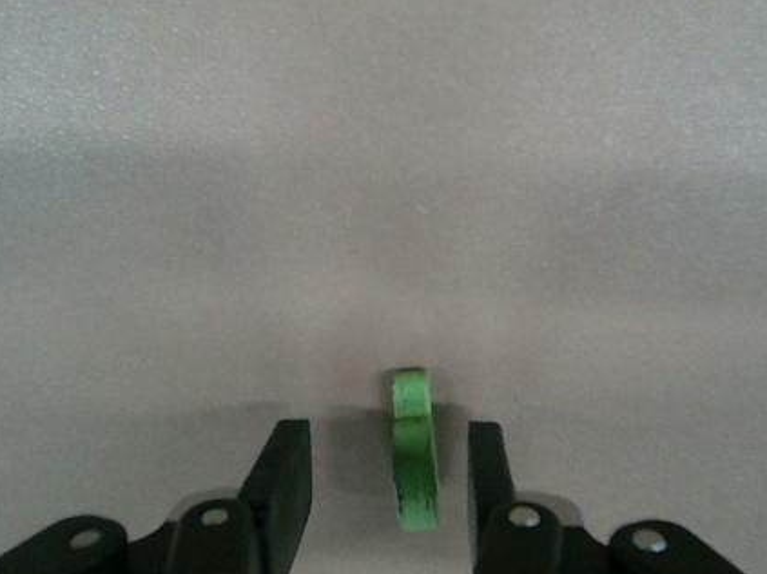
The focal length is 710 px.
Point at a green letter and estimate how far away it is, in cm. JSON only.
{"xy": [414, 449], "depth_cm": 15.5}
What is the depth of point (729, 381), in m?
0.168
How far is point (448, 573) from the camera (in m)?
0.172
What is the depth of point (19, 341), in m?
0.164
